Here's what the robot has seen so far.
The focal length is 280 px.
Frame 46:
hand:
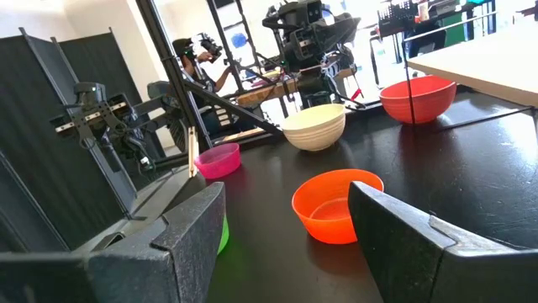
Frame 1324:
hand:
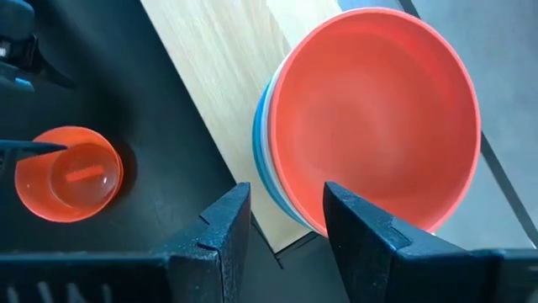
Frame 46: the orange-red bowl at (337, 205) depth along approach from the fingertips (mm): 268
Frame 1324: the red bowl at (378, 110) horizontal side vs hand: right
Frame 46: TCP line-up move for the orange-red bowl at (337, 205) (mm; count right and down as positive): [94, 166]
